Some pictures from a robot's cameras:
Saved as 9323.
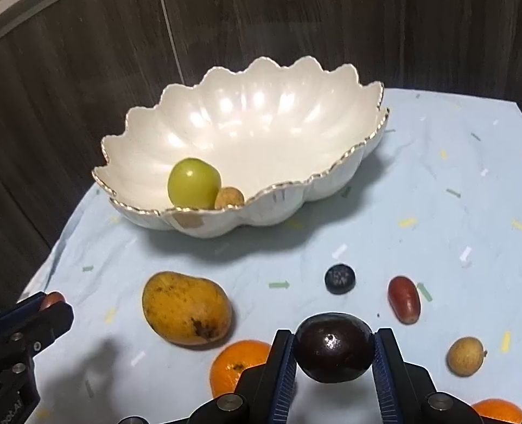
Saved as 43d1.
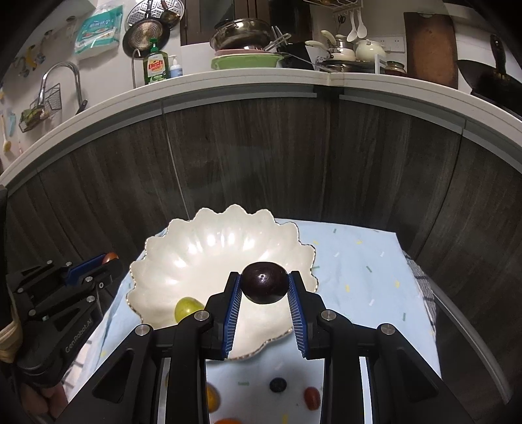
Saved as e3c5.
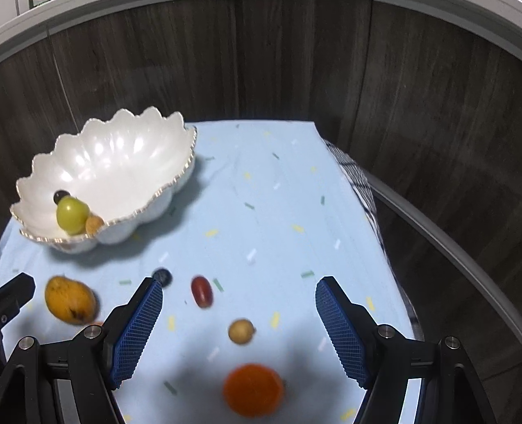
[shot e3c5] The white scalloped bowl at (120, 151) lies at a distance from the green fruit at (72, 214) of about 6.7 inches.
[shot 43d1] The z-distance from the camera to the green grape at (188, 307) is 9.1 inches.
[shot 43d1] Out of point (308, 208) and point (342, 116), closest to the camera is point (342, 116).
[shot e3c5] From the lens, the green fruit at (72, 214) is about 9.4 inches away.
